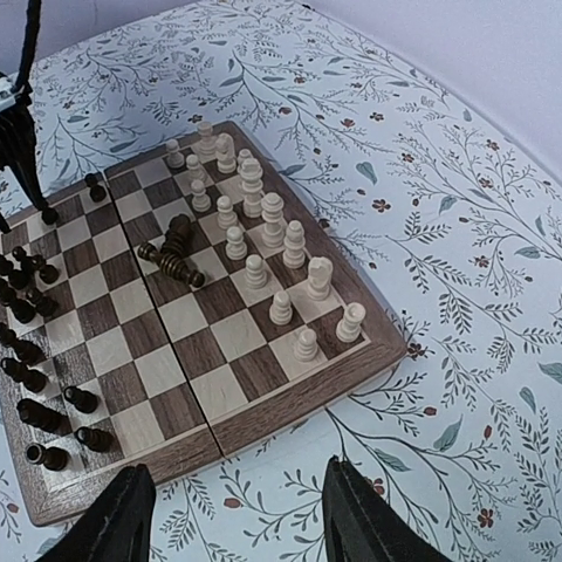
the board near <190, 368> offset from the fingertips along pointing direction:
148 millimeters
lateral gap from the jaws to the dark pawn near <83, 401>:
left 97 millimeters
lateral correction for the board near <190, 368>:
left 27 millimeters
depth at the dark pawn near <83, 401>:
242 millimeters
